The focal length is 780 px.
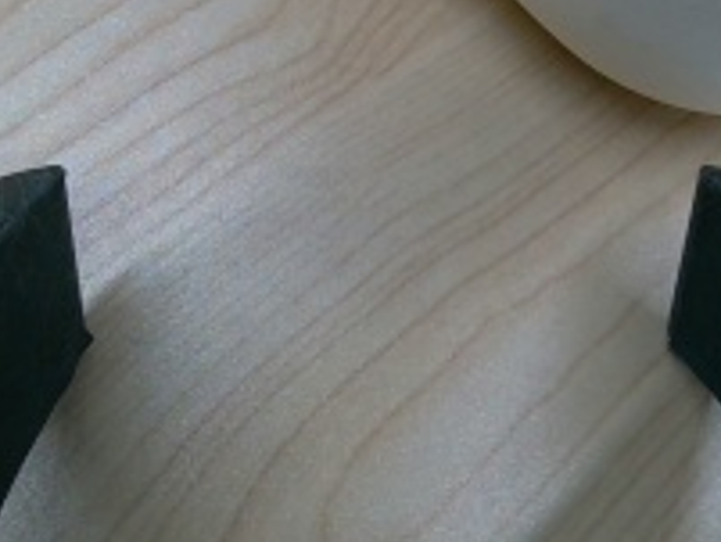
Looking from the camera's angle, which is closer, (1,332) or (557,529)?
(1,332)

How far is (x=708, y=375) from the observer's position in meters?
0.101

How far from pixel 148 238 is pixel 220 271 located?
0.013 meters

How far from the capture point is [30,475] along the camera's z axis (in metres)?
0.110

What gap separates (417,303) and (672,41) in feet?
0.174

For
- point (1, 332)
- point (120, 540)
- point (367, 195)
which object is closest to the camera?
point (1, 332)

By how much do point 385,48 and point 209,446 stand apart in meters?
0.074

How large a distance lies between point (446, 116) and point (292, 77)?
0.028 m

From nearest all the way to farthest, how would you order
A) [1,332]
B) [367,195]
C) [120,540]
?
[1,332]
[120,540]
[367,195]

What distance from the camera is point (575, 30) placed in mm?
121

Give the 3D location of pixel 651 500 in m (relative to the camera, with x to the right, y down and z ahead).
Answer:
(0.042, 0.033, 0.115)

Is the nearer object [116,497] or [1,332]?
[1,332]

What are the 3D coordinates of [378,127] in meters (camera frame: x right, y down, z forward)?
(0.003, -0.025, 0.132)

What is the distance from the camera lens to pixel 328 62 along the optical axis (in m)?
0.135

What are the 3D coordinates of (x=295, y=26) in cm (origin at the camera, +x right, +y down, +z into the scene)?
(-1.2, -4.4, 13.7)

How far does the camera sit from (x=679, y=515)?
115mm

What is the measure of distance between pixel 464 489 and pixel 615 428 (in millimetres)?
25

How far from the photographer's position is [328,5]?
13.9 centimetres

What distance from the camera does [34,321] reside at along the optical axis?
0.085 metres

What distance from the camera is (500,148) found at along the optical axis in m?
0.133

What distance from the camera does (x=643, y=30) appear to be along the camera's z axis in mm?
112
